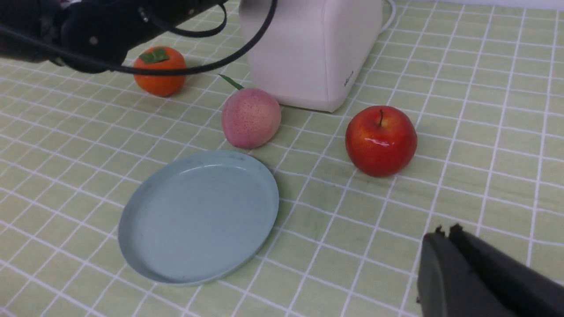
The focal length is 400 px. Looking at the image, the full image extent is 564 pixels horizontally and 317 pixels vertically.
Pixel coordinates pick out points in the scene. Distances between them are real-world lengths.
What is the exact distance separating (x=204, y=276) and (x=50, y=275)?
0.621 ft

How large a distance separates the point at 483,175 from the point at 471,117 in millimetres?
98

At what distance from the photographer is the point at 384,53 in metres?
0.65

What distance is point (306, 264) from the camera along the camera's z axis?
1.370 feet

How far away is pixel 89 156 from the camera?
1.953 ft

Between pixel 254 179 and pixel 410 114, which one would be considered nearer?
pixel 254 179

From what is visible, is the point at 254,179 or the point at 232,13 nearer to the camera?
the point at 254,179

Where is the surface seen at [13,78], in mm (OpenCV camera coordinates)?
(-556, -176, 805)

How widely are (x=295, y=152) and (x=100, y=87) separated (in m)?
0.42

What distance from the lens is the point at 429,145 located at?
50.1cm

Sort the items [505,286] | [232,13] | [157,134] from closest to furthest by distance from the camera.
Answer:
[505,286] → [157,134] → [232,13]

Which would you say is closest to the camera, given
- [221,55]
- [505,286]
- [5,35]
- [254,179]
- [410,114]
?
[505,286]

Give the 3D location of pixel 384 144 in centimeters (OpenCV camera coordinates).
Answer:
(10.1, -2.3, 42.7)

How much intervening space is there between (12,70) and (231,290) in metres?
0.74

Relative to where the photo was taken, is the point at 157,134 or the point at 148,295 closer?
the point at 148,295

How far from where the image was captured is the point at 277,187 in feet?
1.54

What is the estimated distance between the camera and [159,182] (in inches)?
20.65

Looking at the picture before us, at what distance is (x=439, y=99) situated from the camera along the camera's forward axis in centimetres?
55.3

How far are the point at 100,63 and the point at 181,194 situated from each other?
0.670 feet

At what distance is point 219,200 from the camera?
48.7 cm

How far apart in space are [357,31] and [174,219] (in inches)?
13.30

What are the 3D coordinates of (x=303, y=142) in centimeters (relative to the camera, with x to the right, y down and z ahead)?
(1.8, -3.1, 53.9)

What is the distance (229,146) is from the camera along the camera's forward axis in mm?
558
